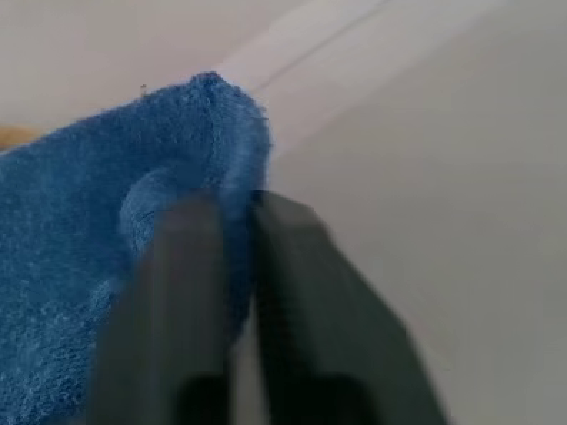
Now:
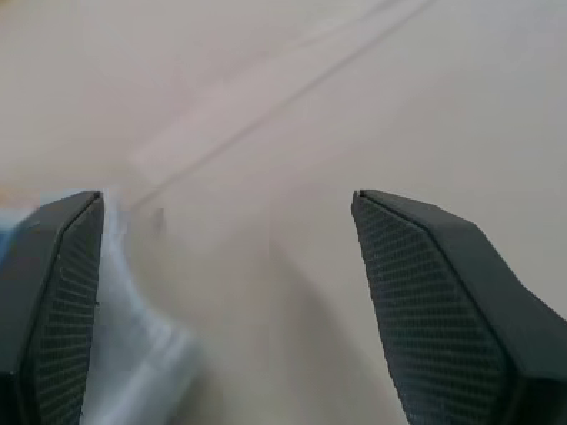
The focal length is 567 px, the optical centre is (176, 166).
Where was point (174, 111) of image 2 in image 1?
[220, 52]
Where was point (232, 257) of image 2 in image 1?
hidden
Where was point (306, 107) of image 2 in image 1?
[351, 40]
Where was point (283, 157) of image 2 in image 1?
[320, 91]
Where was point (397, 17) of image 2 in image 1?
out of view
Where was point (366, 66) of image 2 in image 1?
out of view
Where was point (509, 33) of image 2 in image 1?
out of view
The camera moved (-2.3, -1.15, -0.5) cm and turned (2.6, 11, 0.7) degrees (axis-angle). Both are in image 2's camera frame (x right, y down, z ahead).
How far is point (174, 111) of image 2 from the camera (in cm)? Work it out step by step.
Match in image 1: (220, 52)
Lens distortion: small
Corrected for the turn = (220, 52) rotated by (-2.6, -11, -0.7) degrees = (110, 78)
Parallax in x = 110 - 174 = -64 px
Pixels from centre = 110 - 176 = -66 px
Depth = (focal length * move right - pixels from centre * move ahead) / parallax = (567 * (-2.3) - (-66) * (-0.5)) / (-64) = (-1304.1 - 33) / (-64) = -1337.1 / (-64) = 20.9 cm
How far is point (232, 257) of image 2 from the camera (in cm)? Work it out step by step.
Match in image 1: hidden, so can't triangulate
Estimated depth ~ 15.0 cm
